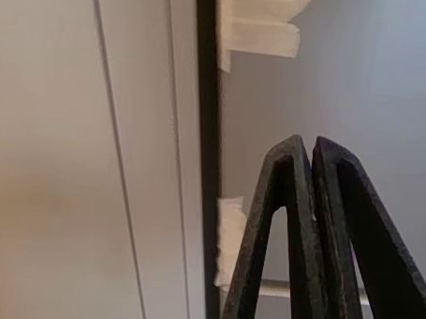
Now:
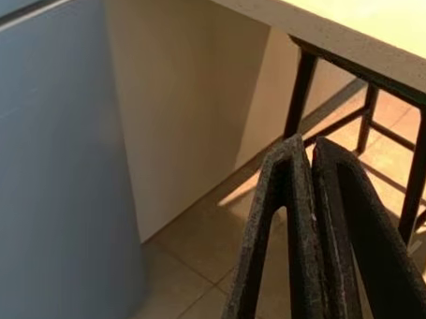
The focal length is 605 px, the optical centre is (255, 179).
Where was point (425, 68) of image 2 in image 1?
out of view
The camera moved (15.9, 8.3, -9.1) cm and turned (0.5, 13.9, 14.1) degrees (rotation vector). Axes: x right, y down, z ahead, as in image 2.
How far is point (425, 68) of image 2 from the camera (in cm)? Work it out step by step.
Match in image 1: out of view, so can't triangulate
Estimated depth ~ 62.6 cm
